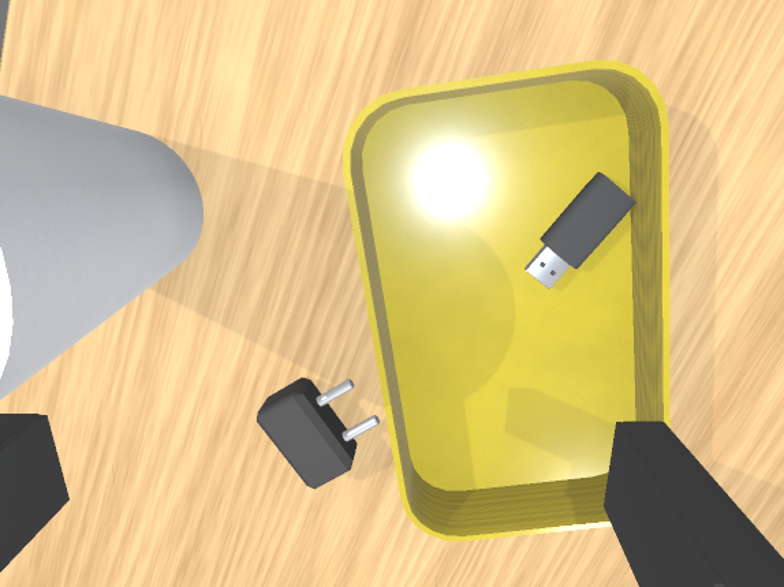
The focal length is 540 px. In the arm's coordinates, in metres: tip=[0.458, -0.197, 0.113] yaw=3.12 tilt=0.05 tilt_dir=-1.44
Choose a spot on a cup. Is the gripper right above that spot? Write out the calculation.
Cup: pixel (41, 236)
Spot straight below the gripper: (385, 301)
Error right in the image ~ -0.061 m
Error up in the image ~ 0.041 m
Image right, in the arm's axes = (cos(yaw), sin(yaw)) = (cos(3.12), sin(3.12)) = (-1.000, 0.022)
Image up, in the arm's axes = (-sin(yaw), cos(yaw)) = (-0.022, -1.000)
Move = error right * image right + error up * image up = -0.061 * (-1.000, 0.022) + 0.041 * (-0.022, -1.000) = (0.060, -0.042) m
Target = tip + move = (0.458, -0.197) + (0.060, -0.042) = (0.518, -0.239) m
Distance to move = sqrt(0.060**2 + (-0.042)**2) = 0.073 m
Lined up (within 0.02 m)? 0.073 >= 0.02, so no
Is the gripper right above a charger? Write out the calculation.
Charger: pixel (312, 430)
Spot straight below the gripper: (385, 301)
Error right in the image ~ -0.029 m
Error up in the image ~ -0.050 m
Image right, in the arm's axes = (cos(yaw), sin(yaw)) = (cos(3.12), sin(3.12)) = (-1.000, 0.022)
Image up, in the arm's axes = (-sin(yaw), cos(yaw)) = (-0.022, -1.000)
Move = error right * image right + error up * image up = -0.029 * (-1.000, 0.022) + (-0.050) * (-0.022, -1.000) = (0.030, 0.049) m
Target = tip + move = (0.458, -0.197) + (0.030, 0.049) = (0.488, -0.148) m
Distance to move = sqrt(0.030**2 + 0.049**2) = 0.057 m
Lined up (within 0.02 m)? 0.057 >= 0.02, so no
